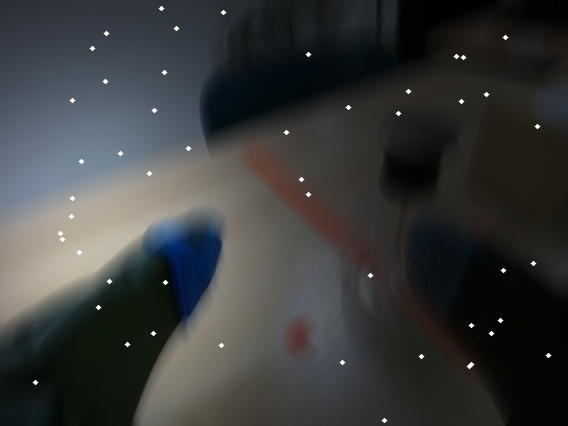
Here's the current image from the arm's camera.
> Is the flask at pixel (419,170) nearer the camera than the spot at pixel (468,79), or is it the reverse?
flask at pixel (419,170)
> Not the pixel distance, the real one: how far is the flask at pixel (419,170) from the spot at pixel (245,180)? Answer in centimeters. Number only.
29.9
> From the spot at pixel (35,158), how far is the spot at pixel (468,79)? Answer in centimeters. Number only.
122.3
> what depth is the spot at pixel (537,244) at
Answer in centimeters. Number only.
33.5
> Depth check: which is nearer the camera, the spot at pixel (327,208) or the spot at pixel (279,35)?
spot at pixel (327,208)
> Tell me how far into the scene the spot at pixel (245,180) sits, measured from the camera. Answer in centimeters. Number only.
48.3
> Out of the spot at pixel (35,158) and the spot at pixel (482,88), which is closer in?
spot at pixel (482,88)
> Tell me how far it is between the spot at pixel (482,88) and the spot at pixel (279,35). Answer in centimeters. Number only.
260.6
